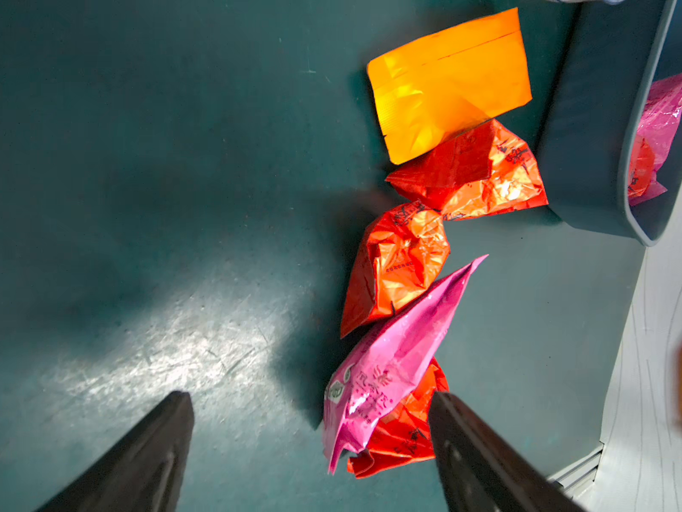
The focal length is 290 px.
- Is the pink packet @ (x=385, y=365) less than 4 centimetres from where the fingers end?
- No.
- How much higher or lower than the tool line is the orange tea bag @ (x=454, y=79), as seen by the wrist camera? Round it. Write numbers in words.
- Up: ten centimetres.
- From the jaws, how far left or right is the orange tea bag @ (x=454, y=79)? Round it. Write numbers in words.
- Right: eight centimetres.
